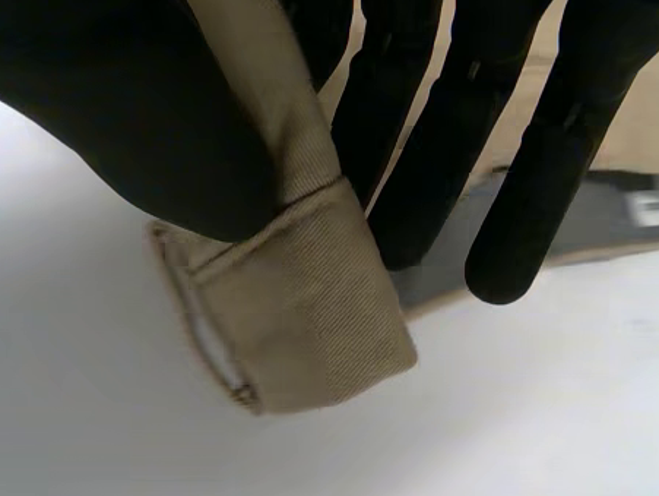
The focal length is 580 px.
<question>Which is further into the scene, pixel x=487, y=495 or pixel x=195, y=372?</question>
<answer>pixel x=487, y=495</answer>
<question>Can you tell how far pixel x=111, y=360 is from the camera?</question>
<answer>6.5in</answer>
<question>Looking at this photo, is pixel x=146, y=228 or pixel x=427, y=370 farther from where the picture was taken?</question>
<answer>pixel x=427, y=370</answer>
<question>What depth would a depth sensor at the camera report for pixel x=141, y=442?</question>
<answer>6.4in</answer>
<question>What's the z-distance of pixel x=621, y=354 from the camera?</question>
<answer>9.6in</answer>
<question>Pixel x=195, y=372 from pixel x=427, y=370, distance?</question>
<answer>3.2in</answer>
